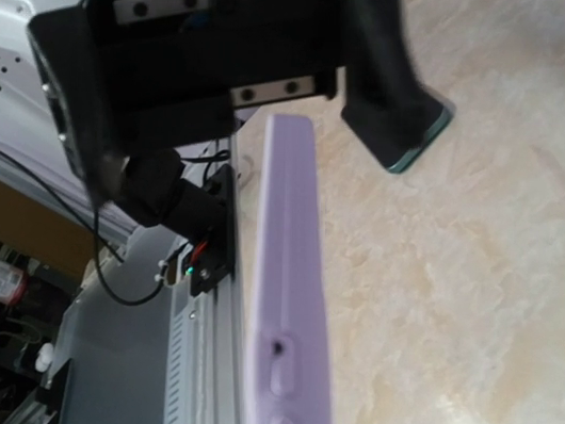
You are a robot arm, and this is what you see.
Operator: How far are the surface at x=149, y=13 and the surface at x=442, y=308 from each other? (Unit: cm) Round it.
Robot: 25 centimeters
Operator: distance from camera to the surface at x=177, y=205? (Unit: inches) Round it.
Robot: 24 inches
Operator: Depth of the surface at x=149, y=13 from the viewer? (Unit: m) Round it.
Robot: 0.20 meters
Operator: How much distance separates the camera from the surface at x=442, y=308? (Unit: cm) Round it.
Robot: 33 centimeters
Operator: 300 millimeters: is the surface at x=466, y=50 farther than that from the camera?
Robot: yes
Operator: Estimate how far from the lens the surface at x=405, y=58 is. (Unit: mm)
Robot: 170 millimeters
